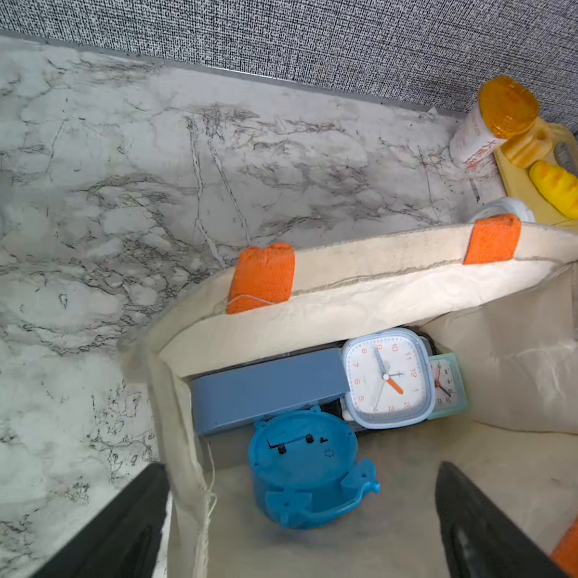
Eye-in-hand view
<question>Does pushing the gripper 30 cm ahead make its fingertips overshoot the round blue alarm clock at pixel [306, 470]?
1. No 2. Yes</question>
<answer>2</answer>
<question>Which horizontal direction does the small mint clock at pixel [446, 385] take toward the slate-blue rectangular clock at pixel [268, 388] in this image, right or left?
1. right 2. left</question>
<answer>2</answer>
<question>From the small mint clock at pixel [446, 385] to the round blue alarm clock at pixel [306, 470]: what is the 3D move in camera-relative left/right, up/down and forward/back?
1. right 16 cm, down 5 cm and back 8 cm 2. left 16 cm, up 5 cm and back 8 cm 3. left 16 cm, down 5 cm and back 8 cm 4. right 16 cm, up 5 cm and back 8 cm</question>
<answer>3</answer>
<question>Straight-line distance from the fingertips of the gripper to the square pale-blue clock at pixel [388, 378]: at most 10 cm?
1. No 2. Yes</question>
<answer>1</answer>
